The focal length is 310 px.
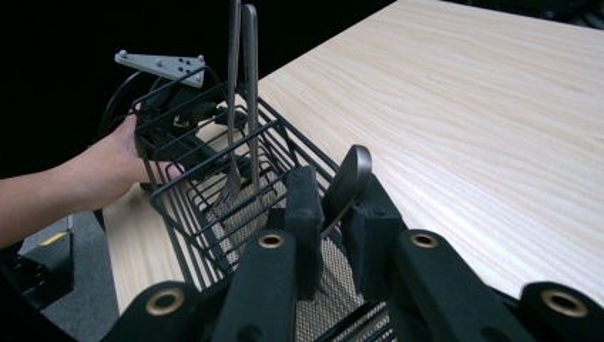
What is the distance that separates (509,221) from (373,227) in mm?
222

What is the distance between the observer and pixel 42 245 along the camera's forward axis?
4.258 ft

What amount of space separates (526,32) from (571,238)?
0.302m

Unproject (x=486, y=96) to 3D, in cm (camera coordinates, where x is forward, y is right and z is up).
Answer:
(34.1, 20.5, 8.2)

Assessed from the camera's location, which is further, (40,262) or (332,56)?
(40,262)

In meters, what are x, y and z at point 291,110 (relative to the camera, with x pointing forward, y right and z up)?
(0.416, -0.014, 0.081)

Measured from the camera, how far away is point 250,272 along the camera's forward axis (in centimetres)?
6.1

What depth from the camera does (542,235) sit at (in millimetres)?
230

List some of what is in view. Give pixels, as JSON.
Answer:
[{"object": "spoon", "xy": [346, 187]}]

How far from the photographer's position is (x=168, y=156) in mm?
295

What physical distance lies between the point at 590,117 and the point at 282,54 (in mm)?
853

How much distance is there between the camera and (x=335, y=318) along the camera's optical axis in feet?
0.745

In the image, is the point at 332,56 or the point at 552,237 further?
the point at 332,56

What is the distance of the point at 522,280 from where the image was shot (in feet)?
0.702

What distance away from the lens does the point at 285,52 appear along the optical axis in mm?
1002

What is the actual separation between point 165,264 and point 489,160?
324 millimetres

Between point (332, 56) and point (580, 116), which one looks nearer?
point (580, 116)

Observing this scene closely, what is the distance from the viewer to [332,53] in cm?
48.9
